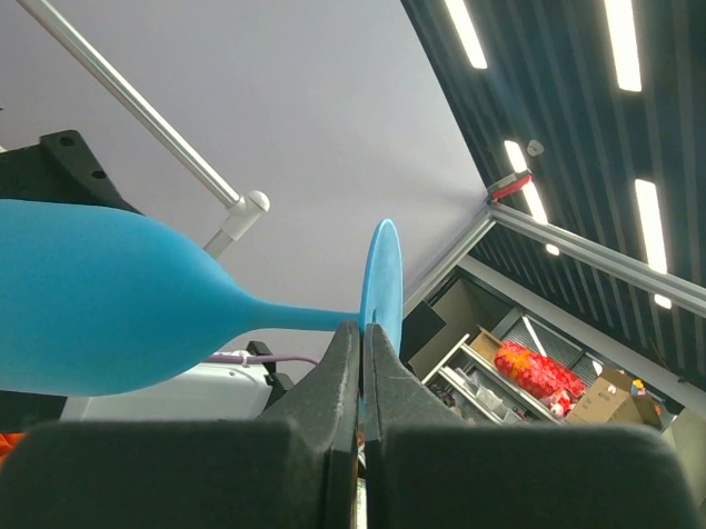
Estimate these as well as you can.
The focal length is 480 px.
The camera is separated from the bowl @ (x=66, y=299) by 0.138 m.
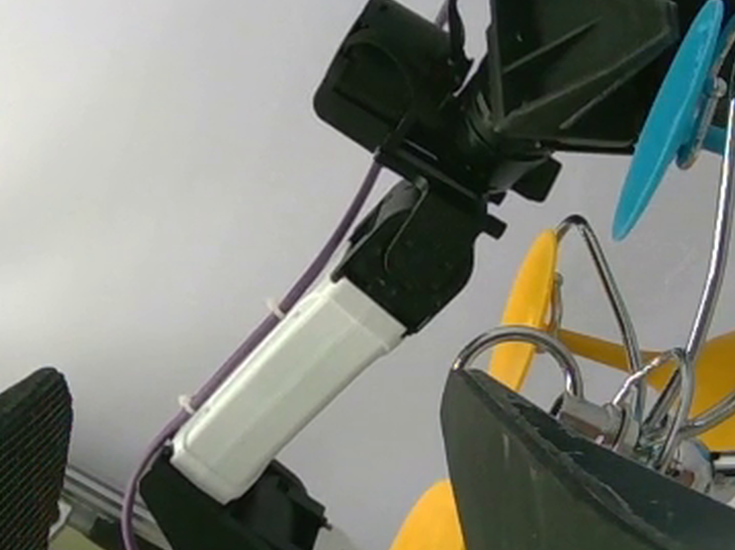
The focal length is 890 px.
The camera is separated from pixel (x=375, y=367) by 0.893 m.
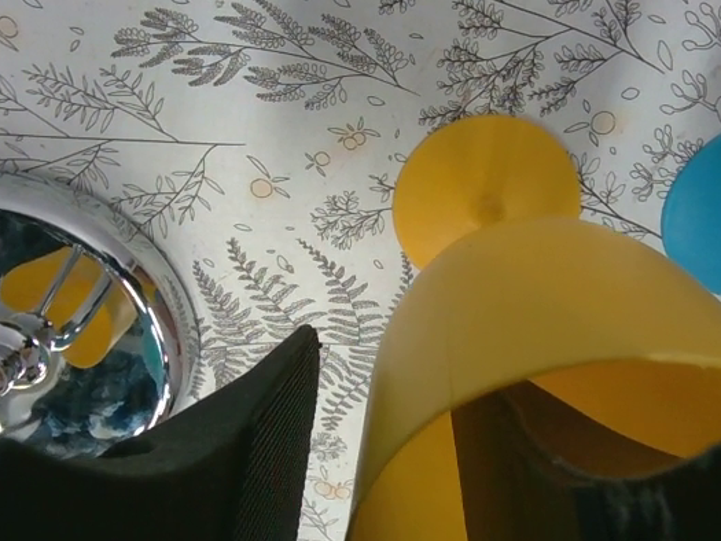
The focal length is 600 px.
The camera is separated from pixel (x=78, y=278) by 0.242 m.
